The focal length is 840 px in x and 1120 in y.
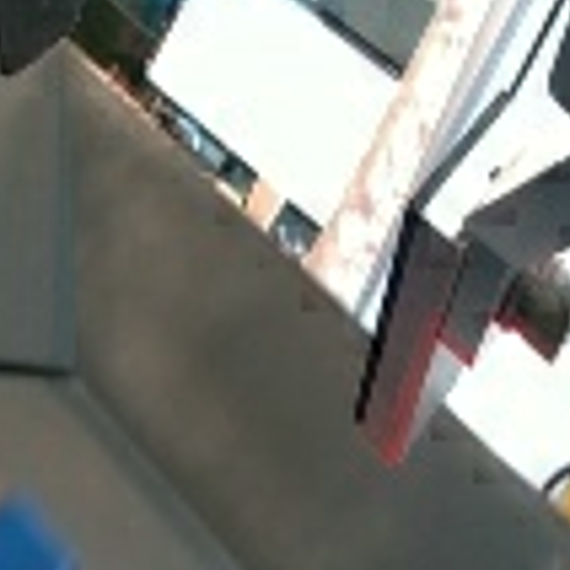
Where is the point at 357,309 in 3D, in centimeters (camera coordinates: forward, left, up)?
(63.4, -5.2, -1.4)

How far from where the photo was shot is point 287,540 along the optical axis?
555 mm

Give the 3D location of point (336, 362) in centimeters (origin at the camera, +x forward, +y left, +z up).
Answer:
(57.8, -3.3, -4.0)

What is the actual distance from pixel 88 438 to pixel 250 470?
0.111 meters

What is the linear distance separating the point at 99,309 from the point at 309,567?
211 millimetres

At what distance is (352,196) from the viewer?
644mm

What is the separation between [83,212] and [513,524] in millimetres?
348

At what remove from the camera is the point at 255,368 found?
587mm

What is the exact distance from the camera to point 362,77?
211.4 centimetres

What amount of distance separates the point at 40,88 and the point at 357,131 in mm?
1513

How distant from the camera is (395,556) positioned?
54.2cm

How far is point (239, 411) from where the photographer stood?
0.582m

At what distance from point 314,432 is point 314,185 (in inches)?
60.04

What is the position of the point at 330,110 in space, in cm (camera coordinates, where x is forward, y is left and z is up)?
(211.6, -10.5, 31.8)

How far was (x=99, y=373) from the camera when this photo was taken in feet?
1.997

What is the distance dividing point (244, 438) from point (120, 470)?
3.46 inches

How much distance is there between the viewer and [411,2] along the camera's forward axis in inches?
132.83

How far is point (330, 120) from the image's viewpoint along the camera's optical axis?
2108 millimetres
